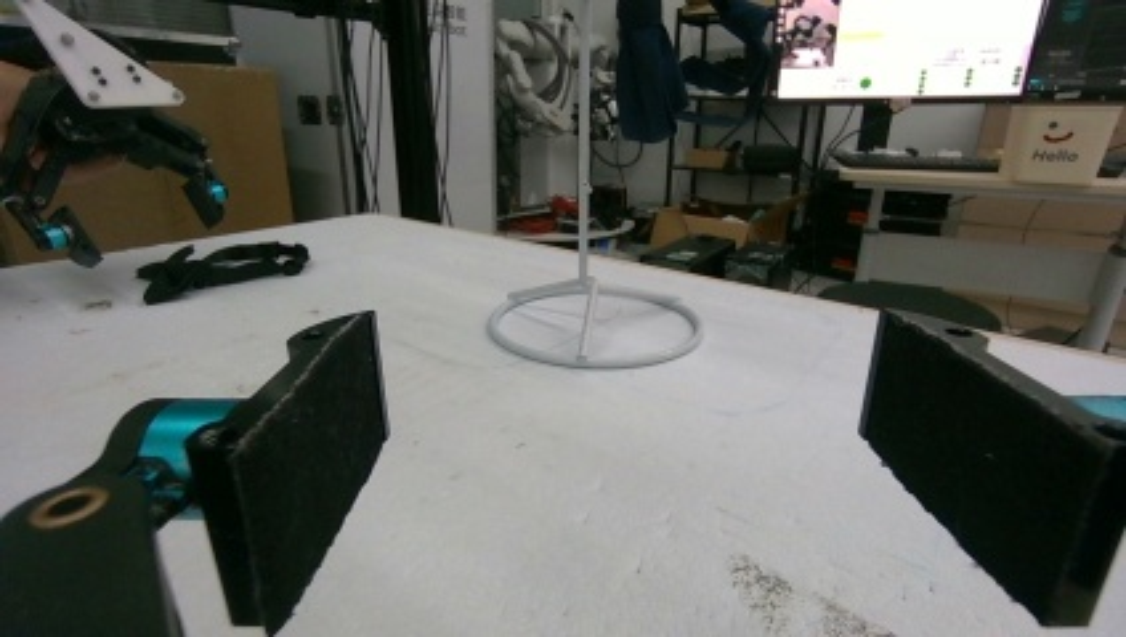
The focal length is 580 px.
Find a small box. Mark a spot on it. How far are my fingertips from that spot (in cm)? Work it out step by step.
Where the fingertips would meet: pixel (608, 351), depth ≈ 11.2 cm
Small box: pixel (1058, 136), depth ≈ 109.8 cm
Ahead = object depth - fingertip depth = 109.8 - 11.2 = 98.6 cm
Right of the fingertips ≈ 94.0 cm
Down from the fingertips ≈ -35.3 cm
Total distance = √(ahead² + right² + down²) = √(98.6² + 94.0² + (-35.3)²) = 140.7 cm
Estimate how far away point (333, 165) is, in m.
2.28
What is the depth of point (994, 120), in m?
2.22
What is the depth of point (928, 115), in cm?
260.0
